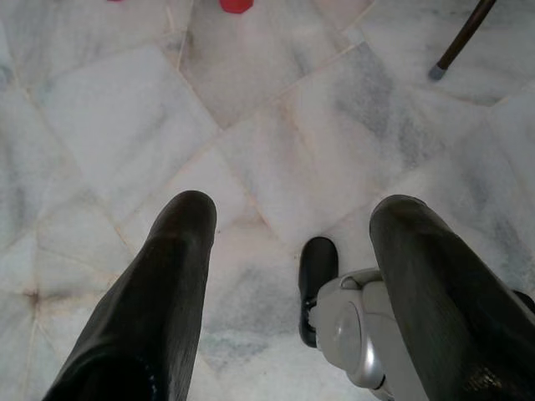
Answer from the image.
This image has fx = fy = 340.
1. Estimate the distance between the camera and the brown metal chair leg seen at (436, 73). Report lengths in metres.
0.647m
